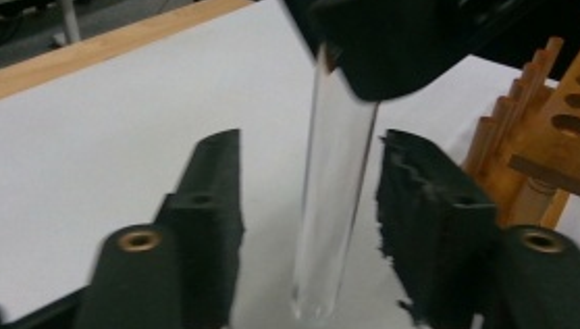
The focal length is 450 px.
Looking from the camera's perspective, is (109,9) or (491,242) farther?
(109,9)

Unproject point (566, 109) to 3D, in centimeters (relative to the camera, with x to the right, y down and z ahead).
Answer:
(15.0, -3.0, 24.9)

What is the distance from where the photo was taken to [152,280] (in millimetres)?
64

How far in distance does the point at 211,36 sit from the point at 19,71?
20.4 cm

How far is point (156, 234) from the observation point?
0.074 metres

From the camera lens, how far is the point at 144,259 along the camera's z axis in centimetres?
6.8

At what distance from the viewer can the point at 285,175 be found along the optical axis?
1.070 feet

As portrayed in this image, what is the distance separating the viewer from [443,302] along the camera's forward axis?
7.9 cm

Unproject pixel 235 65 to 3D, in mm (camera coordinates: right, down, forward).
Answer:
(-55, -100, 452)

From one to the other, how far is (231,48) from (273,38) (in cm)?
5.6

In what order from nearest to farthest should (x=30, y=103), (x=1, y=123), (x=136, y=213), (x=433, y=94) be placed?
(x=136, y=213)
(x=1, y=123)
(x=30, y=103)
(x=433, y=94)

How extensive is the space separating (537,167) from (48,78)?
0.436 m

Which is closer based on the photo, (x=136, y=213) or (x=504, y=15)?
(x=504, y=15)

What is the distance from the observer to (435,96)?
42.9cm

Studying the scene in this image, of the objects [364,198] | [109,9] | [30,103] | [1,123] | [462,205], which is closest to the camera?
[462,205]

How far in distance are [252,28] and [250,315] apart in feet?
1.231

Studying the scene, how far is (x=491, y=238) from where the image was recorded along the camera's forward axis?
73 millimetres

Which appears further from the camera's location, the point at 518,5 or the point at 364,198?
the point at 364,198

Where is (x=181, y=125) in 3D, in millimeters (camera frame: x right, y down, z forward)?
(-89, -32, 364)

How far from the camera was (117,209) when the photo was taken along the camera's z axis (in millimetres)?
288

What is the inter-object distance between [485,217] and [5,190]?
31.2cm

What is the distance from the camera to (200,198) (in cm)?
8.0

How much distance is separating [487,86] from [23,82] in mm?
463
